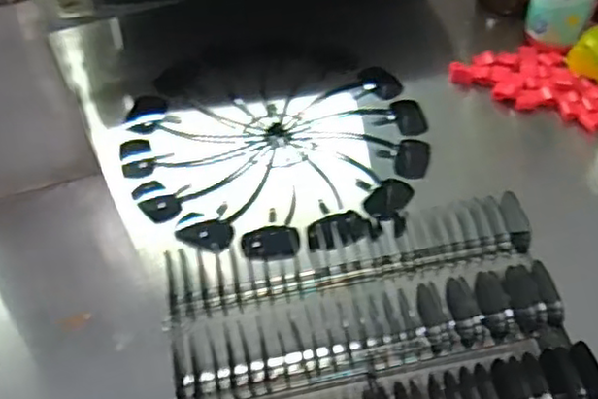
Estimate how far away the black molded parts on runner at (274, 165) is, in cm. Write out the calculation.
Edges: (117, 152), (431, 152)
Real size ≈ 35.0 cm
Apparent size = 431 − 117 = 314 px
Focal length ≈ 660 px
Distance = focal length × real size / apparent size = 660 × 35.0 / 314 = 73.6 cm
